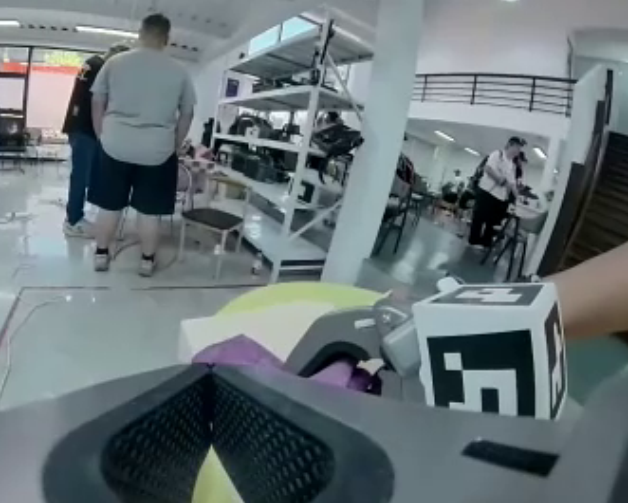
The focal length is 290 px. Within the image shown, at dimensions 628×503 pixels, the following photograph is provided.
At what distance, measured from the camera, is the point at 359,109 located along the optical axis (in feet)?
7.410

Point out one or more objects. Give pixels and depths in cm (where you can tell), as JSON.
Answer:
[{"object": "table", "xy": [306, 300]}, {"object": "cloth", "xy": [249, 353], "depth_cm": 24.9}]

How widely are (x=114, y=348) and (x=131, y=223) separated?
1733mm

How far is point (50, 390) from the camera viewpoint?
744mm

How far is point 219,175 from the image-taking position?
7.363ft

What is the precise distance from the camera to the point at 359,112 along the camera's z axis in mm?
2083

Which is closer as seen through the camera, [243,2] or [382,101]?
[382,101]

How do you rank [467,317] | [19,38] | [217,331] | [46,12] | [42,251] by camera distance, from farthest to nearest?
[19,38] → [46,12] → [42,251] → [217,331] → [467,317]

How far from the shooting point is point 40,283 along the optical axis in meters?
1.187

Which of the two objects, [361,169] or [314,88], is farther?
[361,169]

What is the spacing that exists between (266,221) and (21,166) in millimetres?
4605

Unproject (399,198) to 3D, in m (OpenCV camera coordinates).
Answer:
(0.732, -0.435, 2.498)

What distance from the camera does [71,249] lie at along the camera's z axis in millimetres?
1629

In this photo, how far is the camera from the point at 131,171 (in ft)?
4.803

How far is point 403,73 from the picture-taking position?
1891mm

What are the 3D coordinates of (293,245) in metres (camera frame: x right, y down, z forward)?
(-0.183, -0.049, 2.629)

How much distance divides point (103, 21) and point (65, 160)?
2796 millimetres

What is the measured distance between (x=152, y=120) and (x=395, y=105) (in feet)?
5.396
